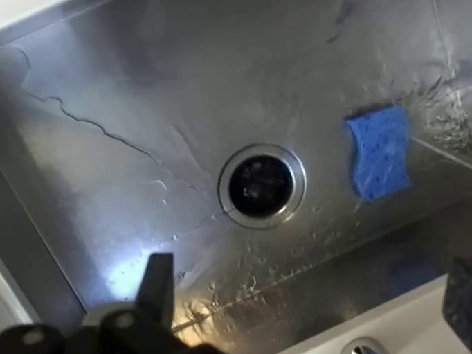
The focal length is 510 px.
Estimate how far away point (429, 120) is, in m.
0.668
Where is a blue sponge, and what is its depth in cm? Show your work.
Location: (380, 127)
Endpoints: (376, 112), (386, 195)
Size in pixels = sqrt((386 - 376)^2 + (195 - 112)^2) = 84 px
Actual size: about 11.1 cm
Distance = focal length * actual size / size in pixels = 510 * 11.1 / 84 = 67.4 cm
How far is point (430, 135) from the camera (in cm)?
67.5
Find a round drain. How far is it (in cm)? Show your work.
Location: (263, 174)
Endpoints: (219, 186), (304, 186)
Size in pixels = 304 - 219 = 85 px
Actual size: about 11.5 cm
Distance = focal length * actual size / size in pixels = 510 * 11.5 / 85 = 69.0 cm
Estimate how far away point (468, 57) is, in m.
0.647
